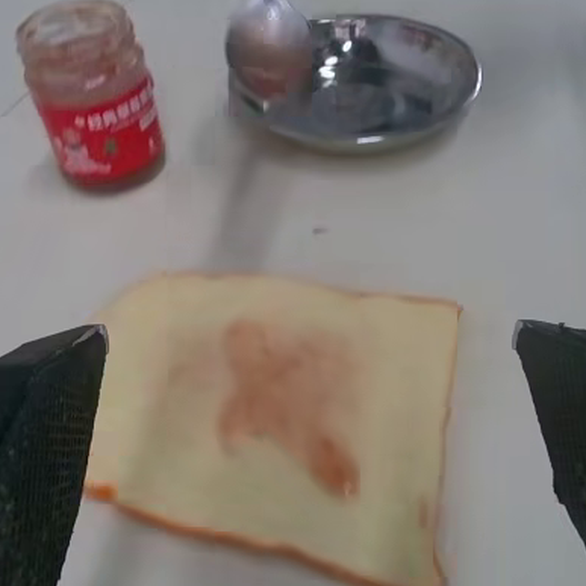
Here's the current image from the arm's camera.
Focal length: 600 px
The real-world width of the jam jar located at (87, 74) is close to 0.05 metres.
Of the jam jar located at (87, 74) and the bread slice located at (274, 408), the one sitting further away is the jam jar.
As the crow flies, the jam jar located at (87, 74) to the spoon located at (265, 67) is 0.11 metres.
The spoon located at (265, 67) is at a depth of 0.34 metres.
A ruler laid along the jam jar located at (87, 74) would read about 0.09 metres.
